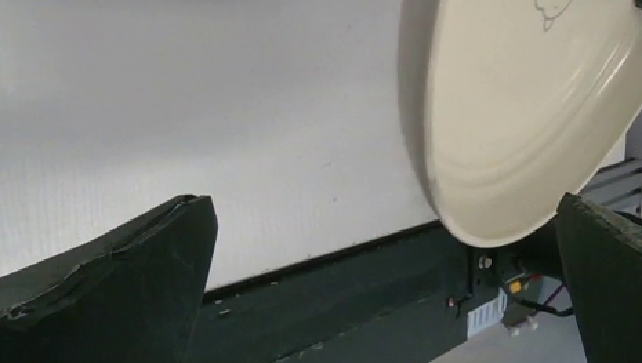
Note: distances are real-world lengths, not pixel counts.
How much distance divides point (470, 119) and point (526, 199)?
0.055 meters

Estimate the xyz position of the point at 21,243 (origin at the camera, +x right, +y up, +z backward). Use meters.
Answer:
(-0.158, -0.032, -0.341)

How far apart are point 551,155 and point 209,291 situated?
0.862 feet

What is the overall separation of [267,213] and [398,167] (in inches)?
5.17

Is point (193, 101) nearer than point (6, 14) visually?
No

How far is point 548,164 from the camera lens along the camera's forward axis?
0.239 metres

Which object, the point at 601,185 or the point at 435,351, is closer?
the point at 435,351

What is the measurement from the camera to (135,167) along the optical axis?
37.1 centimetres

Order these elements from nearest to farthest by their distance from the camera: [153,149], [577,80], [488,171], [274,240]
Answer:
1. [488,171]
2. [577,80]
3. [153,149]
4. [274,240]

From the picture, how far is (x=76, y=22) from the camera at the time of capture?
0.335 meters

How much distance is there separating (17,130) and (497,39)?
10.16 inches

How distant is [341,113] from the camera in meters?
0.460

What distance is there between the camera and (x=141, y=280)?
11.3 centimetres

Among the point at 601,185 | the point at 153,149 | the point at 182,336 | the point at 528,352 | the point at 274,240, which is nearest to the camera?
the point at 182,336

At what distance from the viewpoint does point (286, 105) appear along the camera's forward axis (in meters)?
0.429

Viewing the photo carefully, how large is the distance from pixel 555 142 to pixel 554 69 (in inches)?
1.29

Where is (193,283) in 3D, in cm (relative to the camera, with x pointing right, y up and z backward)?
(-2.8, -2.3, -14.1)

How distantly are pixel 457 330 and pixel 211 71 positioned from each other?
367 mm

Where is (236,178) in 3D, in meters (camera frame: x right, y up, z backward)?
(-0.055, 0.002, -0.414)

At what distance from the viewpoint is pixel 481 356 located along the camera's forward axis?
0.631m

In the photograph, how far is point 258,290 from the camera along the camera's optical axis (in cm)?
44.4

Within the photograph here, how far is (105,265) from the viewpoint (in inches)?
4.00

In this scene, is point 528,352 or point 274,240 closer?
point 274,240
